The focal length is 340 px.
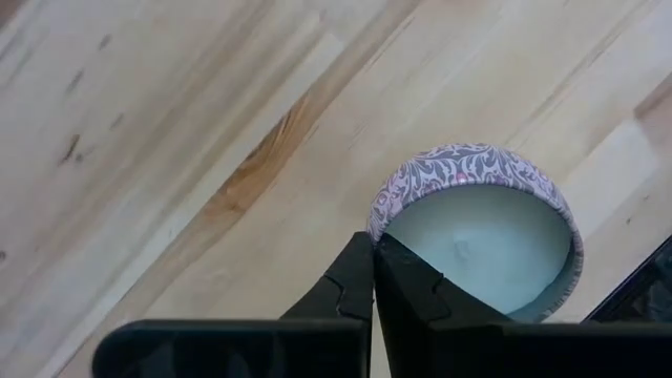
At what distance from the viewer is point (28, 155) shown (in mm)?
125

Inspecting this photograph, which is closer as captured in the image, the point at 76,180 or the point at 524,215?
the point at 524,215

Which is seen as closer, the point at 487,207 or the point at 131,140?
the point at 487,207

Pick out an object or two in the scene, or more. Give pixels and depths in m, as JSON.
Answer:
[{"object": "round candle bowl", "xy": [478, 231], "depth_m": 0.109}]

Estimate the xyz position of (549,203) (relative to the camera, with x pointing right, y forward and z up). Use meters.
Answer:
(0.061, 0.097, -0.003)

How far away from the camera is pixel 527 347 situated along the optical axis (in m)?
0.035

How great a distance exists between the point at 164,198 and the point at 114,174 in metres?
0.020

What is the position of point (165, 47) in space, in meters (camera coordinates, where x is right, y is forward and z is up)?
(-0.064, 0.125, 0.053)

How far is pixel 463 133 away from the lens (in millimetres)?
162

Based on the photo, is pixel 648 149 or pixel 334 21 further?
pixel 648 149

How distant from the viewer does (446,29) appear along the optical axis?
14.5 cm

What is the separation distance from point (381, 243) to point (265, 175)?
0.072 metres

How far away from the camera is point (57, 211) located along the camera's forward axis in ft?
0.438

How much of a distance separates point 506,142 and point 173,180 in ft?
0.512

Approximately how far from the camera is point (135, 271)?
148mm

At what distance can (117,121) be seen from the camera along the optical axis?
128 millimetres

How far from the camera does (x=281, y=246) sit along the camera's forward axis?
160 millimetres

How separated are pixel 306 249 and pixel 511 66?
129 millimetres
